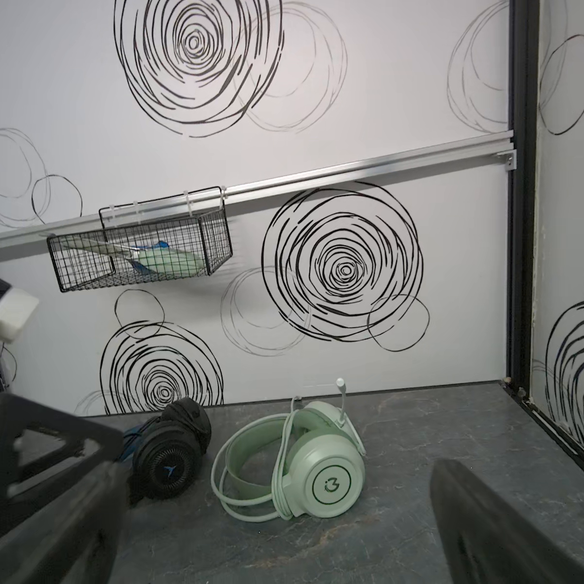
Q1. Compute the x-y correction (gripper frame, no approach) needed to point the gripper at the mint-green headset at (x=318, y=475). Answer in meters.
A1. right by 0.054 m, down by 0.288 m

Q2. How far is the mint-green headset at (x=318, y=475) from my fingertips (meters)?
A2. ~0.356 m

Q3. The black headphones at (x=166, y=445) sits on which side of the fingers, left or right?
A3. left

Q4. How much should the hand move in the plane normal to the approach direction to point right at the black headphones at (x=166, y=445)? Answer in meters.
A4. left by 0.158 m, down by 0.317 m

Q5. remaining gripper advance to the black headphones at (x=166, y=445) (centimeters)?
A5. ~27.1 cm

